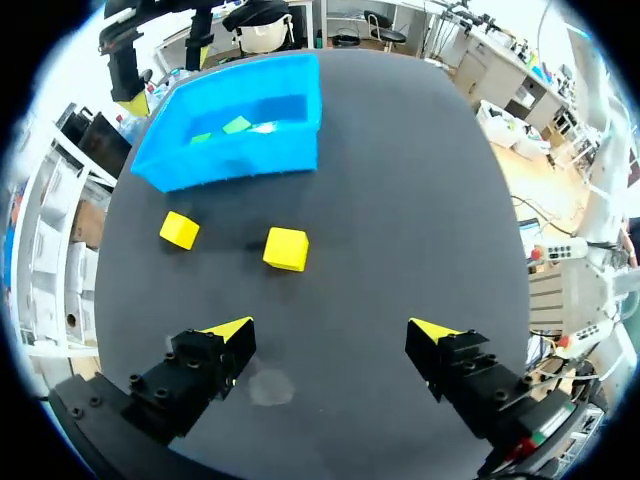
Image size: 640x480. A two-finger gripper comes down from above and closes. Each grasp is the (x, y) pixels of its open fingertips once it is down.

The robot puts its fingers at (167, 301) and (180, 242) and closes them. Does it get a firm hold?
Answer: No

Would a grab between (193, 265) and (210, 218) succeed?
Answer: No

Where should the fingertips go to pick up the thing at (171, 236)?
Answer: [[175, 255], [194, 212]]

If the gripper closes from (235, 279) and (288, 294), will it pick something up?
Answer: No

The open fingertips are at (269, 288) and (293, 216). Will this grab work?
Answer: Yes

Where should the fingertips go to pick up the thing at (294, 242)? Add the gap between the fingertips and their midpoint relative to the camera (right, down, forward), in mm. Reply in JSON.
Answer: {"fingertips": [[262, 248], [318, 257]], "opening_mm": 54, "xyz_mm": [-37, 8, 192]}

